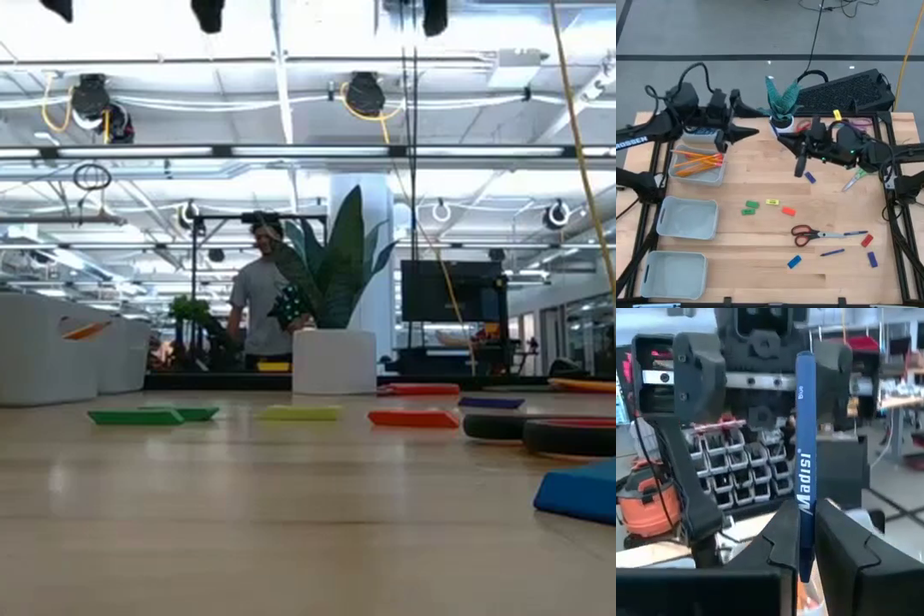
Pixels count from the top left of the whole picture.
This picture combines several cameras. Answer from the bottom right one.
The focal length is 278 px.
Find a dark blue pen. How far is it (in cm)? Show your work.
Location: (803, 470)
Opposite edges: (806, 352), (806, 583)
Size in pixels = 583 - 352 = 231 px
Real size ≈ 8.6 cm
Depth = focal length · real size / size in pixels = 278 · 8.6 / 231 = 10.3 cm
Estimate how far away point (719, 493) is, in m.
2.18
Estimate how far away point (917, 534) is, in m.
1.94
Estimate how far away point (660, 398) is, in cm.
20.5
